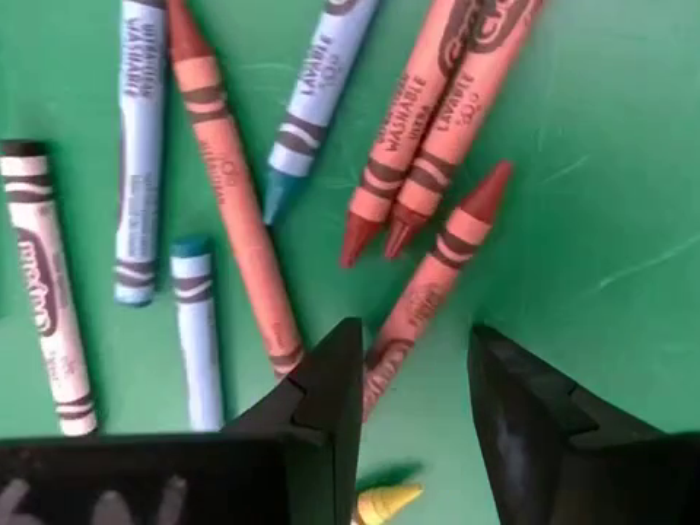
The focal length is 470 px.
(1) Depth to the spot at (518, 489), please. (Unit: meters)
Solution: Approx. 0.074 m
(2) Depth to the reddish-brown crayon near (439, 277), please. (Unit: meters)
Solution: Approx. 0.098 m
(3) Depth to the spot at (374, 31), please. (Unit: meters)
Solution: Approx. 0.090 m
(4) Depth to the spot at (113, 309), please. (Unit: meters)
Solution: Approx. 0.126 m
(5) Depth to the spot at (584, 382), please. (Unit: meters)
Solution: Approx. 0.103 m
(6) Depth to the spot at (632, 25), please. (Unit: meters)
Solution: Approx. 0.079 m
